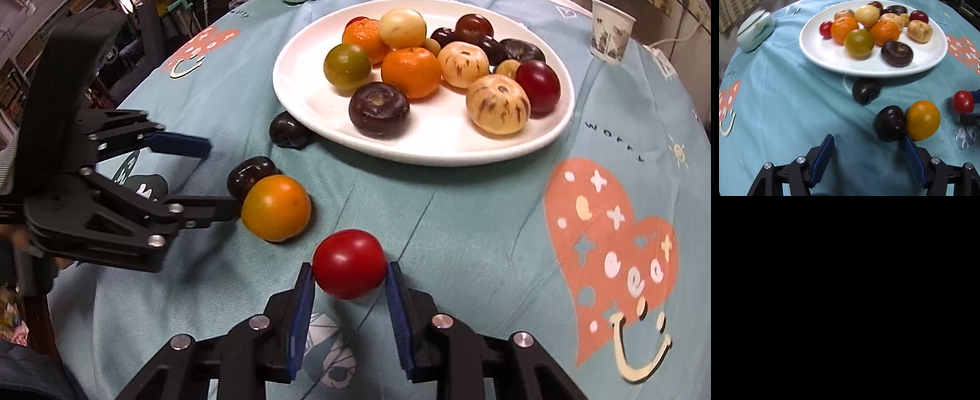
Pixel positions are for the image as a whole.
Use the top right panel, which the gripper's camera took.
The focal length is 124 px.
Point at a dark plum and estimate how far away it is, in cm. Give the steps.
Pixel: (889, 122)
Edges: (886, 106), (893, 142)
Size in the image = √((893 − 886)² + (142 − 106)²) = 37 px
True size ≈ 3.5 cm
Distance from the camera = focal length × true size / size in the image = 124 × 3.5 / 37 = 11.7 cm
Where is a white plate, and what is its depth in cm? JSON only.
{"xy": [836, 56], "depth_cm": 16.7}
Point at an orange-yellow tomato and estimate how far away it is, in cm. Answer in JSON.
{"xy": [923, 122], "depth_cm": 11.0}
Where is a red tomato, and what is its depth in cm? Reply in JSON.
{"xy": [963, 101], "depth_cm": 10.9}
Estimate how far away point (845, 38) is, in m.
0.146
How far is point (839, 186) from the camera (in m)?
0.103
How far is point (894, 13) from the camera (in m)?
0.196
